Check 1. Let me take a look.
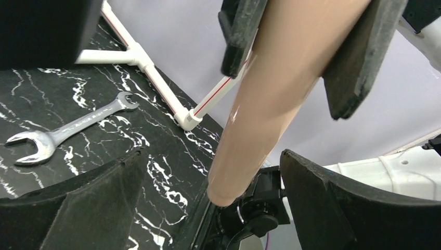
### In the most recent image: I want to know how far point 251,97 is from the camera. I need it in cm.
10.7 cm.

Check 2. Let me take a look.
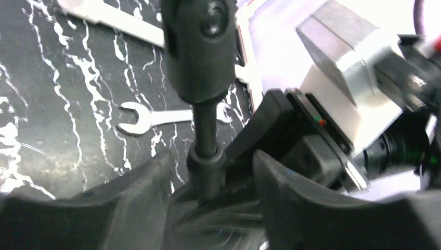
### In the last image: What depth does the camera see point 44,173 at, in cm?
22.8 cm.

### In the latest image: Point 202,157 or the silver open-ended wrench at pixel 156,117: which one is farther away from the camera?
The silver open-ended wrench at pixel 156,117.

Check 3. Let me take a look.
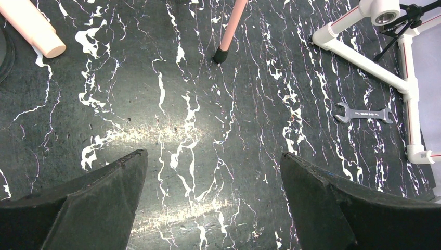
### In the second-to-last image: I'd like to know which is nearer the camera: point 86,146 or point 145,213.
Point 145,213.

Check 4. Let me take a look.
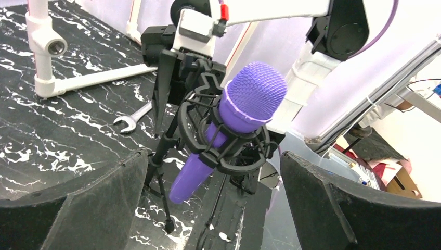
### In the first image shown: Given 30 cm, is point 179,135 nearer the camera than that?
No.

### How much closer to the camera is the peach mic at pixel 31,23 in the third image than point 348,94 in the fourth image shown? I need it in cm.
48.1 cm.

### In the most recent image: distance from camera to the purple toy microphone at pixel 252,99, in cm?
17.1 cm.

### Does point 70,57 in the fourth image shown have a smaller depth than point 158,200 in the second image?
No.

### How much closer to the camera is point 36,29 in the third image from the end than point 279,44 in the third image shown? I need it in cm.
18.5 cm.

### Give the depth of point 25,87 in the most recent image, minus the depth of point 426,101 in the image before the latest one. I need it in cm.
-19.7 cm.

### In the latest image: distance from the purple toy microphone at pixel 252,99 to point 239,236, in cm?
37.7 cm.

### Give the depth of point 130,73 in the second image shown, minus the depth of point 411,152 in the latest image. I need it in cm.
-217.9 cm.

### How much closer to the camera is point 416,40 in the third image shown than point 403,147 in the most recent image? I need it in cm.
189.8 cm.

